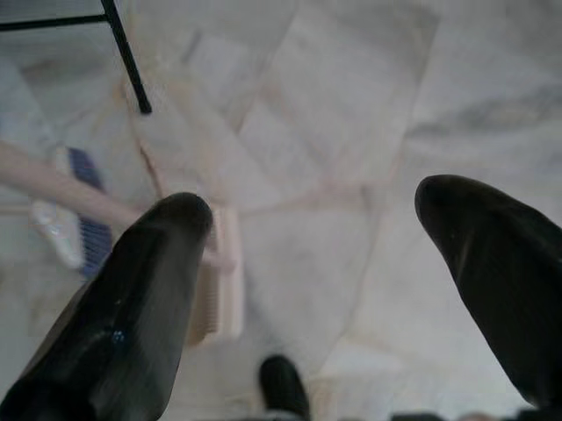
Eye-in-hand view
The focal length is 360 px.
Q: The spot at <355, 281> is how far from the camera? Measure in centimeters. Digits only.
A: 65.8
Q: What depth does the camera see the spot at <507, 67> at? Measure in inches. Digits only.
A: 32.2
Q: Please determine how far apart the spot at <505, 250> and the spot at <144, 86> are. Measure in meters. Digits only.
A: 0.883
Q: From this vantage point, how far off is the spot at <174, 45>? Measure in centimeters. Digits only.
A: 84.9
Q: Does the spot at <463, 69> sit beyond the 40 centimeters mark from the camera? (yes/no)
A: yes
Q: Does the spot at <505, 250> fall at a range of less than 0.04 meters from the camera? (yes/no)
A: no
